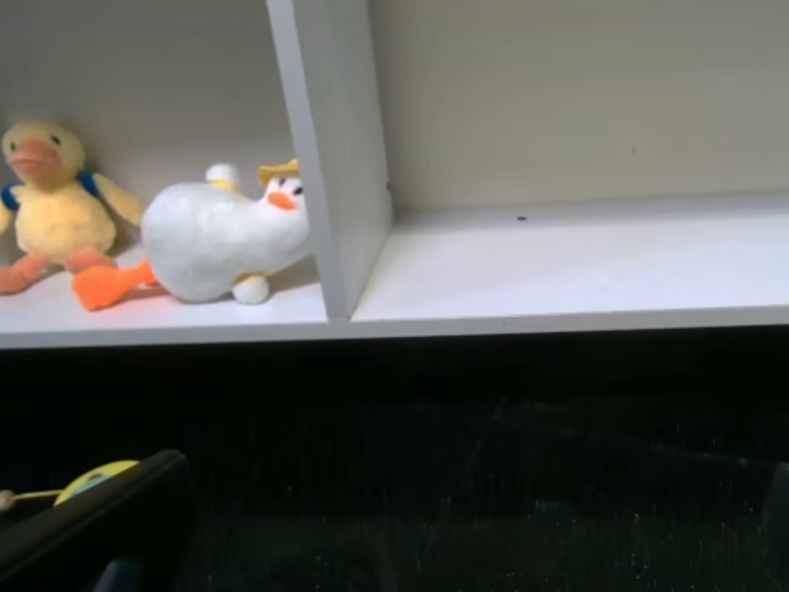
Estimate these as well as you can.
One person says the white divider @ (x=319, y=27) is left of the yellow plush duck @ (x=64, y=224) in the camera view; another says right. Which word did the correct person use: right or left? Right.
Which is horizontally closer to the right edge of the image, the yellow plush duck @ (x=64, y=224) or the white divider @ (x=319, y=27)? The white divider.
Printing this photo line by line beginning at the top, would the white divider @ (x=319, y=27) start printing later than the white plush duck @ (x=226, y=239)? No.
What sign is the white plush duck @ (x=226, y=239)'s horizontal offset from centre if rightward counts as positive, negative or positive? Negative.
